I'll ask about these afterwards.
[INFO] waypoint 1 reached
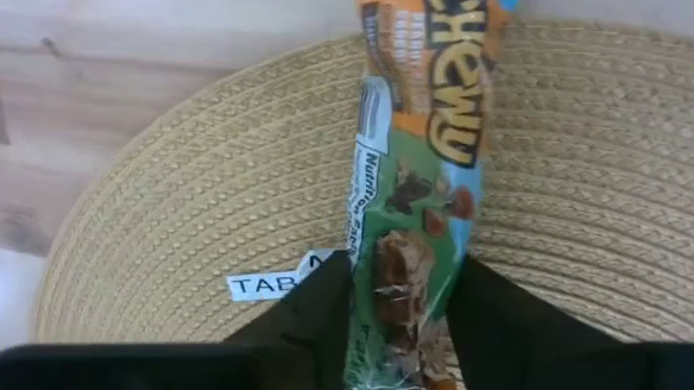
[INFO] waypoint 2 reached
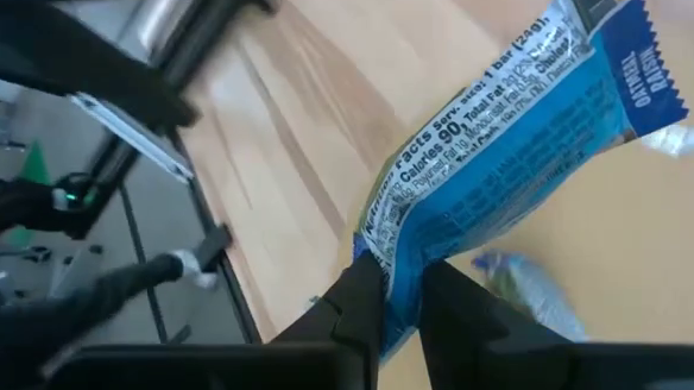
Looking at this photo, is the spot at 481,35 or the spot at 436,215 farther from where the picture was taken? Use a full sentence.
Of the two, the spot at 481,35 and the spot at 436,215, the farther is the spot at 481,35.
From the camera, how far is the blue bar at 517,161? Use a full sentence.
From the lens, the blue bar at 517,161 is about 8.6 centimetres away.
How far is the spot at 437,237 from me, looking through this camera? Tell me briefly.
The spot at 437,237 is at a depth of 9.2 centimetres.
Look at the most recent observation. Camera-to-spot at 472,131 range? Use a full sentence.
Along the camera's viewing axis, the spot at 472,131 is 8.5 centimetres out.
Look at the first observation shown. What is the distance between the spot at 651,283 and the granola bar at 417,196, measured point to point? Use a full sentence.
A string stretched from the spot at 651,283 to the granola bar at 417,196 would measure 6.7 centimetres.
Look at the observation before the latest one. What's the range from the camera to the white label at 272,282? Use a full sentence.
The distance between the camera and the white label at 272,282 comes out to 12.3 centimetres.
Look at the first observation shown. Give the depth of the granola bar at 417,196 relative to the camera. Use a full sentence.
Along the camera's viewing axis, the granola bar at 417,196 is 8.3 centimetres out.
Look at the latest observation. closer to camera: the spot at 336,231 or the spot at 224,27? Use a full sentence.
Of the spot at 336,231 and the spot at 224,27, the lower depth value goes to the spot at 336,231.
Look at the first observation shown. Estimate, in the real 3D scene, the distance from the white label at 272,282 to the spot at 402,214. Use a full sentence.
The vector from the white label at 272,282 to the spot at 402,214 has a length of 5.8 centimetres.
